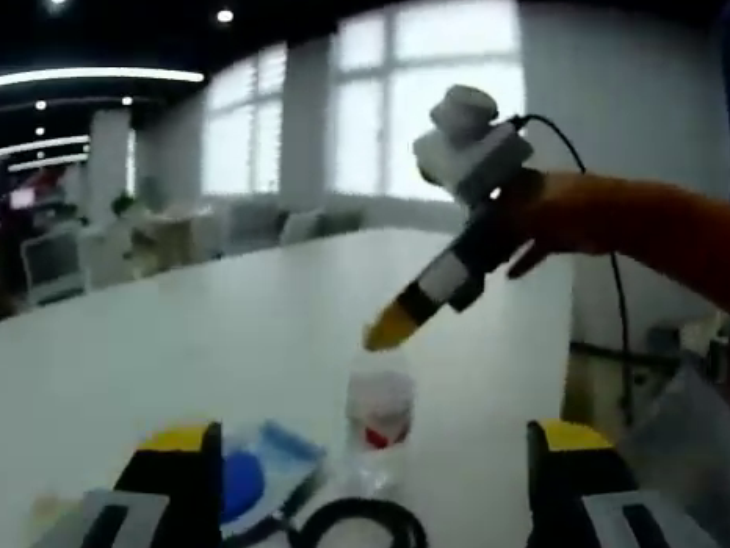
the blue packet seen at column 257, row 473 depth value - 27.4 cm
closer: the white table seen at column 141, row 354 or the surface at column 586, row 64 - the white table seen at column 141, row 354
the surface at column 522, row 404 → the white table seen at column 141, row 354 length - 63.9 cm
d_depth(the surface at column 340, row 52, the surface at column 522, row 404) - 222.4 cm
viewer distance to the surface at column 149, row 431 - 32.0 cm
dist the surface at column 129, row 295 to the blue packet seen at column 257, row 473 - 80.0 cm
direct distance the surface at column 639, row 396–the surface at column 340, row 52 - 359.3 cm
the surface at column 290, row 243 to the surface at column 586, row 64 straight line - 225.7 cm
